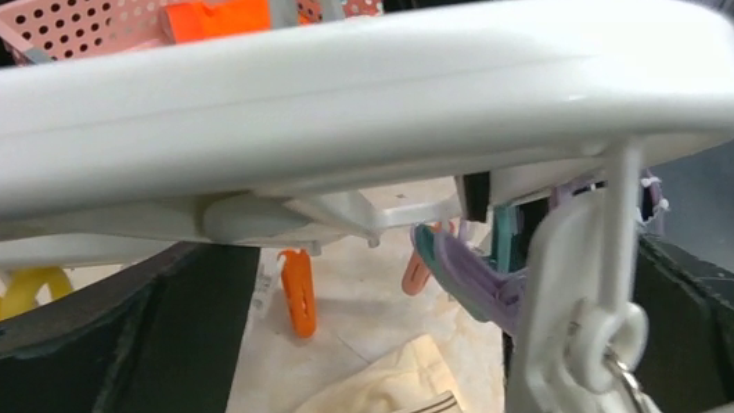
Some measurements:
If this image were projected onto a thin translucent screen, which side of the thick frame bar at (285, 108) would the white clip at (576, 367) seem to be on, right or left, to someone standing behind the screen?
left
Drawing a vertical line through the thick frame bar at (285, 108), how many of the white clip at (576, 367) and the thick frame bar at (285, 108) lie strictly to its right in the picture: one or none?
one
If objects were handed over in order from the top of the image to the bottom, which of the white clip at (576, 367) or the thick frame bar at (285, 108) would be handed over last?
the white clip
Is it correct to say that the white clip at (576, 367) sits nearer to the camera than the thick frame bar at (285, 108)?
no
